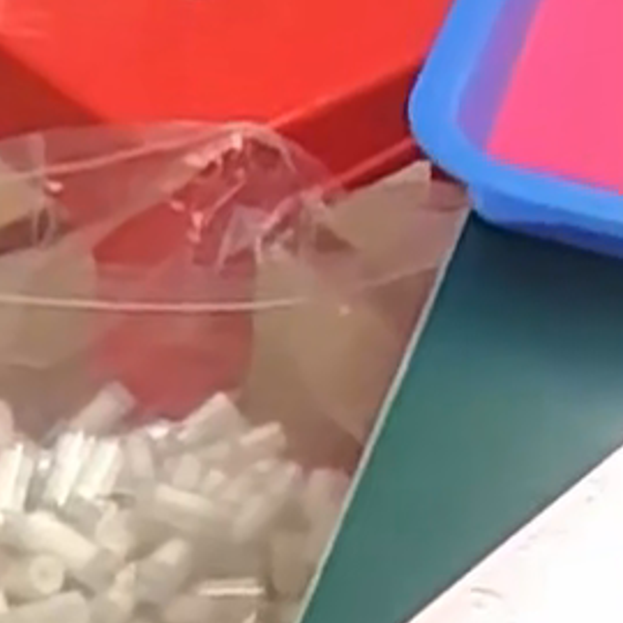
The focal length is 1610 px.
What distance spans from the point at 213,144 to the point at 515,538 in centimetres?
57.4

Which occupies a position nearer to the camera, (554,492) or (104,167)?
(554,492)

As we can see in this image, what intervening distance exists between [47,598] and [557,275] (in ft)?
1.26

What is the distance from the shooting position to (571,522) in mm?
369

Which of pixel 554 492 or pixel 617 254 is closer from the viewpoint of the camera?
pixel 554 492

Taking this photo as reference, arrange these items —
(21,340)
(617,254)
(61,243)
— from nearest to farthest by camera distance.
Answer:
(617,254) → (61,243) → (21,340)

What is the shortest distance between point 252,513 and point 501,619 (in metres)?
0.49

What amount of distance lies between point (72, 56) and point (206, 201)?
0.35 metres

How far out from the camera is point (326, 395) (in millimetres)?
997

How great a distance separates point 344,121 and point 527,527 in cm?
62.6

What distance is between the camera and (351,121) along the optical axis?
0.97 meters

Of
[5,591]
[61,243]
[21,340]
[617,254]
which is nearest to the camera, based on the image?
[617,254]

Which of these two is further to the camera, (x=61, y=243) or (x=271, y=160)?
(x=271, y=160)

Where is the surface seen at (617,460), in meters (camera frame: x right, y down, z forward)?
(0.073, 0.036, 0.385)

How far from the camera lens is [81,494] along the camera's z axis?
809mm

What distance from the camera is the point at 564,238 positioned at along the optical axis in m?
0.44

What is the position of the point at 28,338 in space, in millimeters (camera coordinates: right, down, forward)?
(-163, 16, 933)

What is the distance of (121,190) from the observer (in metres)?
0.83

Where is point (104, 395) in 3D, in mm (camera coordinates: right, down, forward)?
(-124, 51, 966)

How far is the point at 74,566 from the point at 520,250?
1.208 ft

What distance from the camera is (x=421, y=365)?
1.404 feet

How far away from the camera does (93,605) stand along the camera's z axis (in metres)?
0.76

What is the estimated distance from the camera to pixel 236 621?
0.76 meters
